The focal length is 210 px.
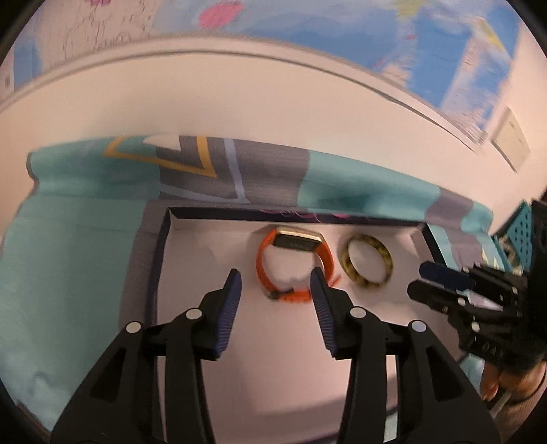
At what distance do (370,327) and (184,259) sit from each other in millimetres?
142

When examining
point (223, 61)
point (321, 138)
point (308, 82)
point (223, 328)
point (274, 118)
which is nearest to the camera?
point (223, 328)

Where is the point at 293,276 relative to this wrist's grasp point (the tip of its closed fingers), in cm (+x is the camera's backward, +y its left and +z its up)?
(-4.5, -1.6, -1.4)

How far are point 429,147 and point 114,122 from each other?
1.362ft

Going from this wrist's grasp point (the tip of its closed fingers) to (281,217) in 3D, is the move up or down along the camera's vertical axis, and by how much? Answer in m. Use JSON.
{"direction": "up", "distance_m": 0.038}

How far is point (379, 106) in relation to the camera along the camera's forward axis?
0.191 metres

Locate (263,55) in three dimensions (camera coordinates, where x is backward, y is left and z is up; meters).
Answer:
(-0.149, 0.011, 0.151)

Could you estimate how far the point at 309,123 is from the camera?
21.0 centimetres

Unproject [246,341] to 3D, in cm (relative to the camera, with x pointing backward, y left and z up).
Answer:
(-13.4, 2.1, -8.7)

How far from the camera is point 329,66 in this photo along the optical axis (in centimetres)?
15.8

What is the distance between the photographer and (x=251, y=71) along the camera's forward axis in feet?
0.528

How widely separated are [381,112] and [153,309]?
286mm

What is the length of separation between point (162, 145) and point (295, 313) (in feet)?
0.683

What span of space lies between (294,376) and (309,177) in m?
0.203

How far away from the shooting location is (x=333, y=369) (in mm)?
131

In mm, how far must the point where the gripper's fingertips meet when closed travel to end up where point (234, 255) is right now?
56

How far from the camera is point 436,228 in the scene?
26.4 centimetres

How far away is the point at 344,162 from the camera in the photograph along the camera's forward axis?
238 millimetres

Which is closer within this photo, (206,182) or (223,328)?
(223,328)

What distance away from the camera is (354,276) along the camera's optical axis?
183 millimetres

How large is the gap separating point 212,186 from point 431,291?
9.61 inches

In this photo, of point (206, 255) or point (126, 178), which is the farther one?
point (126, 178)

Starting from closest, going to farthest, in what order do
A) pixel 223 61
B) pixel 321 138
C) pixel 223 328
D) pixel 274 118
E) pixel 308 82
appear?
pixel 223 328 < pixel 223 61 < pixel 308 82 < pixel 274 118 < pixel 321 138

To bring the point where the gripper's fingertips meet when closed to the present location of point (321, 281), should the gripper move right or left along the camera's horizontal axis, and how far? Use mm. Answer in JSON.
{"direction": "right", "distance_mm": 24}

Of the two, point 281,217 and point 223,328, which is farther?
point 281,217

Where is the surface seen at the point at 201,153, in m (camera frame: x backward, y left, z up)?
(-0.203, 0.077, 0.070)

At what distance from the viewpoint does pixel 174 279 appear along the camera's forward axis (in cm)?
14.3
